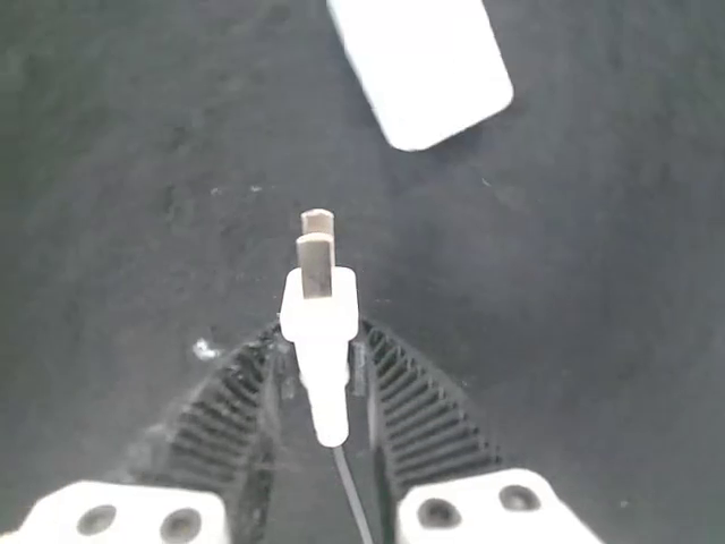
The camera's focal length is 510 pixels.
depth order the plug located at (320, 297) vs the point at (689, 509) - farther - the point at (689, 509)
distance from the point at (114, 260) to the plug located at (320, 297) - 3 inches
deeper of the point at (114, 260) and the loose socket located at (421, 66) - the point at (114, 260)
real distance the point at (446, 99) to the point at (605, 228) - 3 inches
